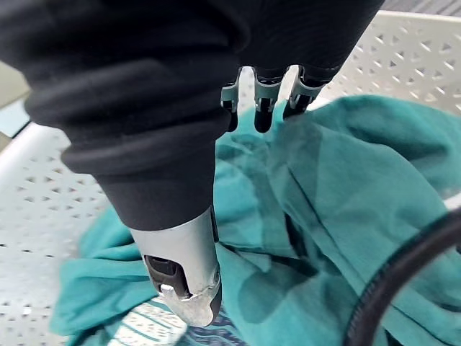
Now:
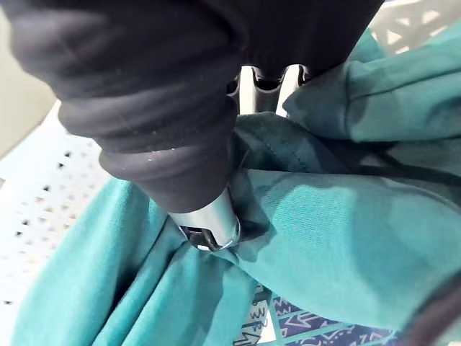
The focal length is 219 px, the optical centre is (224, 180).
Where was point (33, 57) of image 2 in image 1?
on the gripper
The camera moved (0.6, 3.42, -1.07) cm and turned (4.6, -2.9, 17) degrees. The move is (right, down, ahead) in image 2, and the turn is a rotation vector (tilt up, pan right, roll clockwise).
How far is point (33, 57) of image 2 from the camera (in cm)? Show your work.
Same point in image 1: it moves with the camera, so can't triangulate
Depth: about 4.0 cm
